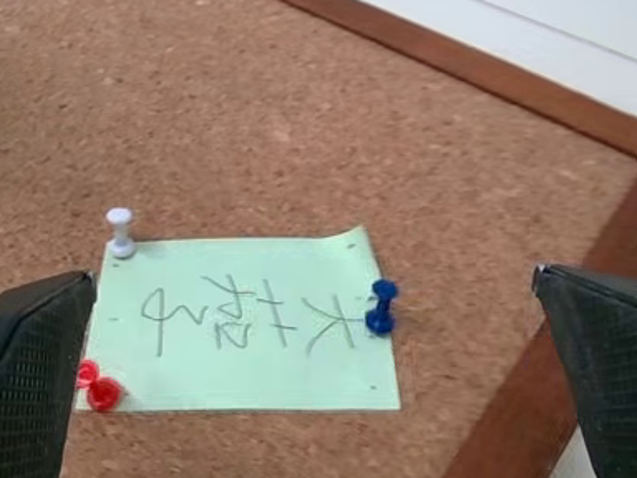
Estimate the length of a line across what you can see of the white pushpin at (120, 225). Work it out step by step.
Physical size ≈ 1.4 cm
Edge pixels: (119, 207), (122, 257)
Apparent size = sqrt((122 - 119)^2 + (257 - 207)^2) = 50 px
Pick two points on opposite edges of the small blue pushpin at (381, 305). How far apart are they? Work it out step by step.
Physical size ≈ 1.4 cm
Edge pixels: (378, 334), (384, 280)
Apparent size = sqrt((384 - 378)^2 + (334 - 280)^2) = 54 px
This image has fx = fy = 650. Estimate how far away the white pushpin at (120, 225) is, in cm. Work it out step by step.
Distance from the camera = focal length * physical size / apparent size = 650 * 1.4 / 50 = 18.2 cm
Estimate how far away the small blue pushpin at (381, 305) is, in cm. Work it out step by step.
Distance from the camera = focal length * physical size / apparent size = 650 * 1.4 / 54 = 16.9 cm
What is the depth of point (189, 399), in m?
0.152
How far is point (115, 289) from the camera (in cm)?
17.2
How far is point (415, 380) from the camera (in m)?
0.155
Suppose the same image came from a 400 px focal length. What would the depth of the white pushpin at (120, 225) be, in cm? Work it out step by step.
Distance from the camera = focal length * physical size / apparent size = 400 * 1.4 / 50 = 11.2 cm
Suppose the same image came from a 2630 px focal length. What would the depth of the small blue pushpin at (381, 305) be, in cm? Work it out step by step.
Distance from the camera = focal length * physical size / apparent size = 2630 * 1.4 / 54 = 68.2 cm
